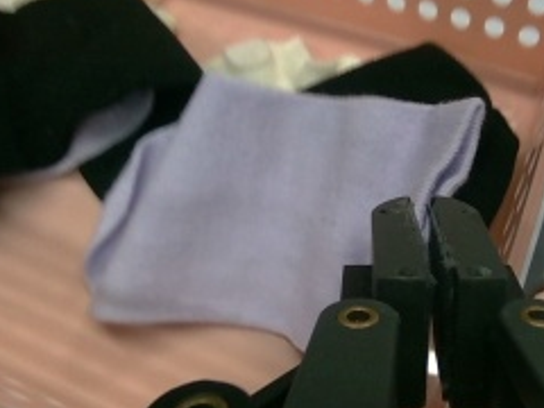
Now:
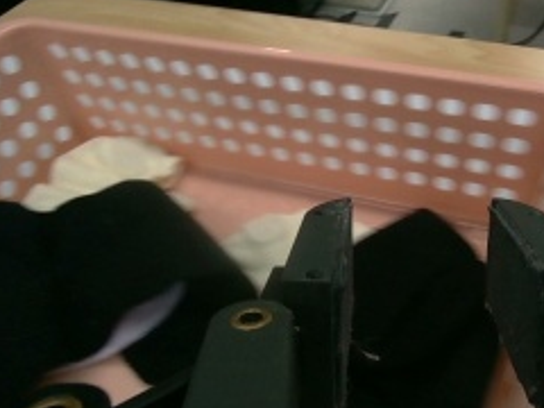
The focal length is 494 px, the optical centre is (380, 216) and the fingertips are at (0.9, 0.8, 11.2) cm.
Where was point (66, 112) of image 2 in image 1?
out of view
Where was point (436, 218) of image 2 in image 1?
[444, 55]
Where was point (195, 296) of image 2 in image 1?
[163, 113]
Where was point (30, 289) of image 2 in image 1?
out of view
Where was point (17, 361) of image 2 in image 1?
out of view
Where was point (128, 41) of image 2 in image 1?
out of view
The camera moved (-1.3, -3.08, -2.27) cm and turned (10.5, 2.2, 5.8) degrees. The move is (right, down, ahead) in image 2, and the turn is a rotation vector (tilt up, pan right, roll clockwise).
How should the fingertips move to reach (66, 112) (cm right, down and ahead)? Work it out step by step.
Same point in image 1: out of view, so can't triangulate
Depth by eye ≈ 27.8 cm
Right of the camera ≈ -17.9 cm
Down from the camera ≈ -5.9 cm
From the fingertips = (right, down, depth) - fingertips = (-17.9, -5.9, 27.8) - (0.9, 0.8, 11.2) = (-18.8, -6.7, 16.6) cm
Between the fingers? no
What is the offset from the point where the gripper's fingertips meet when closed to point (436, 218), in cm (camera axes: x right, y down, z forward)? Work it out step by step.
Same point in image 1: (444, 55)
Lens distortion: small
With the camera's turn undone = (444, 55) rotated by (-10.5, -2.2, -5.8) degrees = (411, 146)
Shift in y = 146 - 218 = -72 px
Pixels from centre = 146 - 216 = -70 px
Depth = (focal length * move down - pixels from centre * move ahead) / shift = (494 * (-3.08) - (-70) * (-2.27)) / (-72) = (-1521.52 - 158.9) / (-72) = -1680.42 / (-72) = 23.3 cm
Right of the camera = (x - centre x) * depth / focal length = (436 - 380) * 23.3 / 494 = 2.6 cm
Down from the camera = (y - centre y) * depth / focal length = (218 - 216) * 23.3 / 494 = 0.1 cm
From the fingertips = (right, down, depth) - fingertips = (2.6, 0.1, 23.3) - (0.9, 0.8, 11.2) = (1.7, -0.7, 12.1) cm
Between the fingers? no
